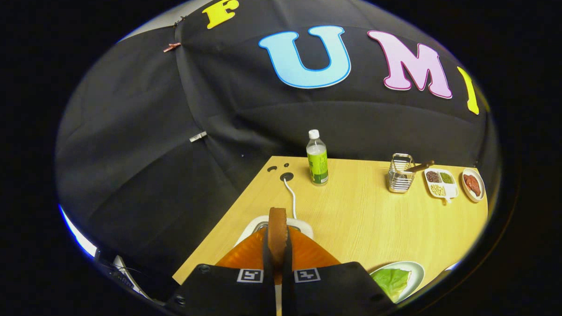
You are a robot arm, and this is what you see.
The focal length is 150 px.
Operator: What depth would a depth sensor at the camera report for point (379, 131), in cm?
Robot: Estimated at 50.9 cm.
Operator: The brown toast slice located at (277, 230) or point (182, 207), which one's closer?
Robot: The brown toast slice located at (277, 230) is closest.
Operator: For this image, determine the depth of point (258, 101). (Unit: cm)
Robot: Roughly 62.7 cm from the viewpoint.
Operator: Let me check the distance from point (395, 197) to the brown toast slice located at (277, 230). (Unit: cm)
Robot: Close to 45.4 cm.
Operator: What's the distance to point (187, 251) from the camera position, in cm?
Robot: The depth is 57.4 cm.
